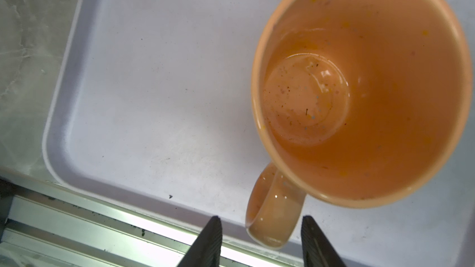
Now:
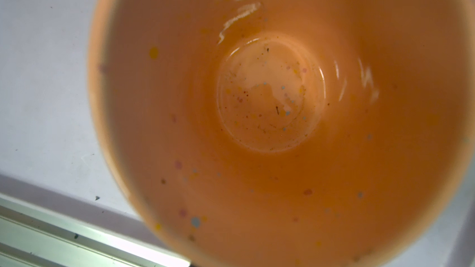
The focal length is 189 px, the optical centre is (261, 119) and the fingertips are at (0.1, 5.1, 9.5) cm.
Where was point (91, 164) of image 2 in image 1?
[167, 167]
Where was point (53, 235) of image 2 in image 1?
[124, 232]
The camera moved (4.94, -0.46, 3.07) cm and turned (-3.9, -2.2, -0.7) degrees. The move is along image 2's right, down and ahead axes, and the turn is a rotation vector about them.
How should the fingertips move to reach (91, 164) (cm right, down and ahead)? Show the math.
Match in image 1: (167, 167)
Lens distortion: small
Without the rotation = (167, 167) rotated by (3.9, 2.2, 0.7) degrees = (177, 152)
Shift in x = 177 - 91 = 86 px
Pixels from centre = 177 - 261 = -84 px
Depth = (focal length × move right - pixels from centre × move ahead) / shift = (189 × 4.94 - (-84) × 3.07) / 86 = (933.66 - (-257.88)) / 86 = 1191.54 / 86 = 13.9 cm
Right of the camera ≈ -12.5 cm
Down from the camera ≈ 3.1 cm
Offset = (right, down, depth) - fingertips = (-12.5, 3.1, 13.9) - (0.1, 5.1, 9.5) = (-12.6, -2.0, 4.4) cm
Is that point where the fingertips would close? no
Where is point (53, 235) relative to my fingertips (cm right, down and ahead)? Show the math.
Match in image 1: (124, 232)
Lens distortion: small
Without the rotation = (124, 232) rotated by (3.9, 2.2, 0.7) degrees = (138, 211)
Shift in x = 138 - 53 = 85 px
Pixels from centre = 138 - 261 = -123 px
Depth = (focal length × move right - pixels from centre × move ahead) / shift = (189 × 4.94 - (-123) × 3.07) / 85 = (933.66 - (-377.61)) / 85 = 1311.27 / 85 = 15.4 cm
Right of the camera ≈ -17.0 cm
Down from the camera ≈ 8.9 cm
Offset = (right, down, depth) - fingertips = (-17.0, 8.9, 15.4) - (0.1, 5.1, 9.5) = (-17.1, 3.8, 5.9) cm
Is that point where the fingertips would close? no
